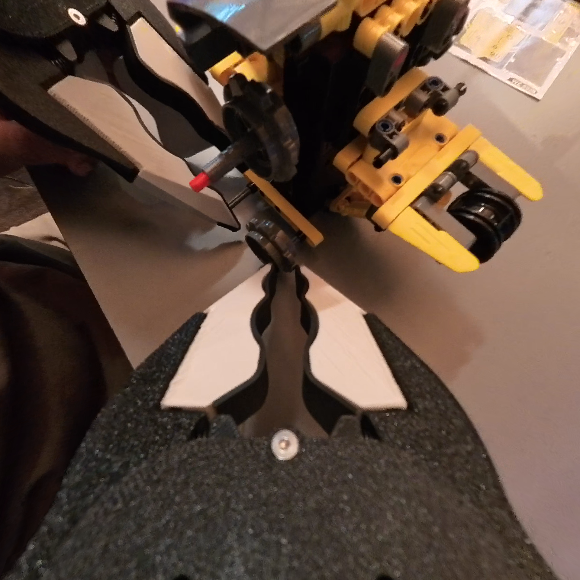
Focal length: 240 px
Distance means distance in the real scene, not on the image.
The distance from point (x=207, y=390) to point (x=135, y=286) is 14.1 cm.
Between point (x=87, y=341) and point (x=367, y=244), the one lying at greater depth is point (x=87, y=341).
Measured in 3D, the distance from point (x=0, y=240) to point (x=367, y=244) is 36.9 cm.
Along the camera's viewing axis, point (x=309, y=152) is 11.4 cm out.
